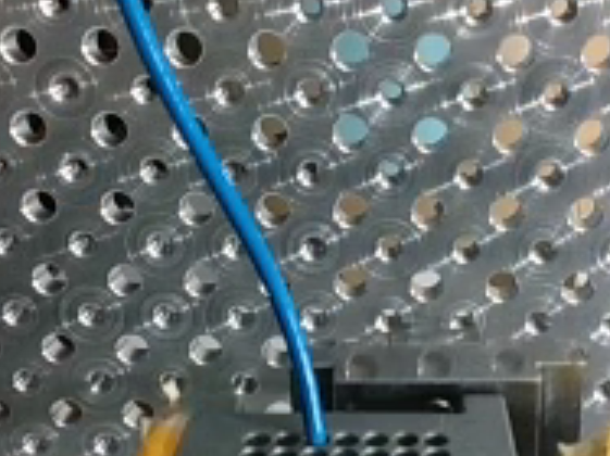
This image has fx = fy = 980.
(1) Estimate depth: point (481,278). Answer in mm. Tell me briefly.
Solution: Point (481,278) is at a depth of 256 millimeters.
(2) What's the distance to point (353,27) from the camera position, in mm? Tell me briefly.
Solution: Along the camera's viewing axis, point (353,27) is 241 millimeters out.
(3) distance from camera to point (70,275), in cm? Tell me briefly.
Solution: Point (70,275) appears at a camera distance of 26.7 centimeters.
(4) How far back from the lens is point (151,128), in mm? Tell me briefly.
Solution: Point (151,128) sits 253 millimeters from the camera.
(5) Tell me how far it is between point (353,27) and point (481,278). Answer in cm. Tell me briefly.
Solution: The vector from point (353,27) to point (481,278) has a length of 7.2 centimeters.
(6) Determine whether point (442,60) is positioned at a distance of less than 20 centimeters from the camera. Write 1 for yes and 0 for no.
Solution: 0
